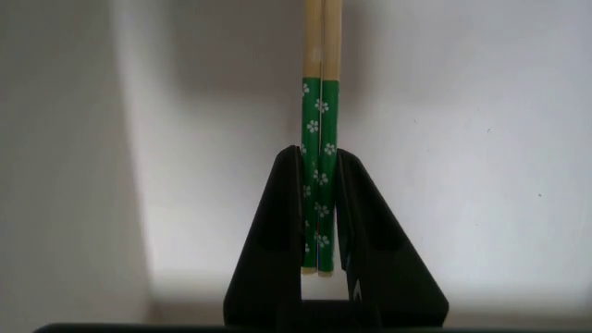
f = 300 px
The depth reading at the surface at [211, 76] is 16.4 cm.
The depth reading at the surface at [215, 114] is 16.9 cm.
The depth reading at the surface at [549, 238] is 19.2 cm.
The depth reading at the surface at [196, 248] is 19.5 cm.
